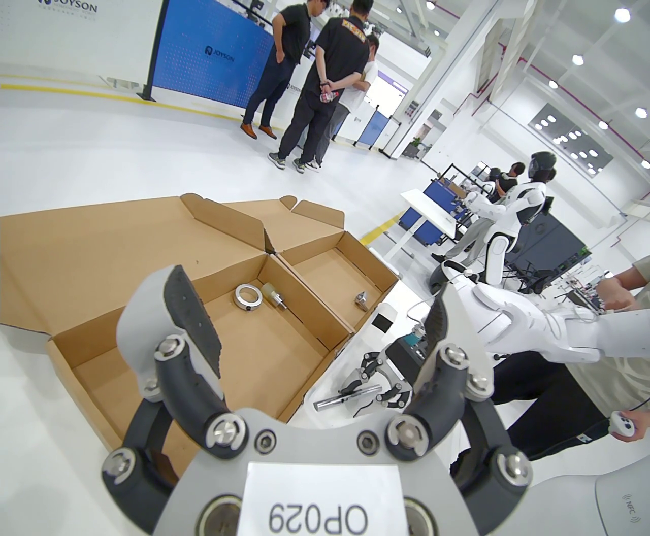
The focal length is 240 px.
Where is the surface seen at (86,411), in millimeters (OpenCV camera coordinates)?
(-186, 113, 182)

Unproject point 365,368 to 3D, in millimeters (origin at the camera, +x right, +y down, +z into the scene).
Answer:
(79, 153, 385)

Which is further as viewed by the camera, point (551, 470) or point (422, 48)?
point (422, 48)

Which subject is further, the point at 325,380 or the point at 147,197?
the point at 147,197

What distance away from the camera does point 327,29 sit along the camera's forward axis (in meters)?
2.018

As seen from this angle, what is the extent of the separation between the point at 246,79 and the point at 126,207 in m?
3.370

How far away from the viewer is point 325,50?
2.094 metres

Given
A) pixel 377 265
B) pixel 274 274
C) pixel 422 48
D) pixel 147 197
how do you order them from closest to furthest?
pixel 274 274
pixel 377 265
pixel 147 197
pixel 422 48

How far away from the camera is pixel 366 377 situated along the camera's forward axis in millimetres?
376

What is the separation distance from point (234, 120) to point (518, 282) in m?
5.422

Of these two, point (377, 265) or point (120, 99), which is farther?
point (120, 99)

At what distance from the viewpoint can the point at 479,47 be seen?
3.986 metres

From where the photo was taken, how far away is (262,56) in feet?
9.176

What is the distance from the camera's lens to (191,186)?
1672 millimetres

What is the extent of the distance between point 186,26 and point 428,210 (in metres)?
2.803

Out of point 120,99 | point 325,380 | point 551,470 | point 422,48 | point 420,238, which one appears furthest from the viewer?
point 422,48

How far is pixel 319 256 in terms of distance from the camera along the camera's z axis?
2.175ft

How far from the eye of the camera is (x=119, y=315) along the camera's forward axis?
0.260 metres

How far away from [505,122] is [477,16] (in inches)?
93.91

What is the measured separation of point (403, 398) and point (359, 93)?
3.163 meters

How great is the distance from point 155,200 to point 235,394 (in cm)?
41.1

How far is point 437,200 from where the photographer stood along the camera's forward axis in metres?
3.084

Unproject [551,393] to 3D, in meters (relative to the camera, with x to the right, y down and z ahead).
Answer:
(0.831, 0.426, 0.790)
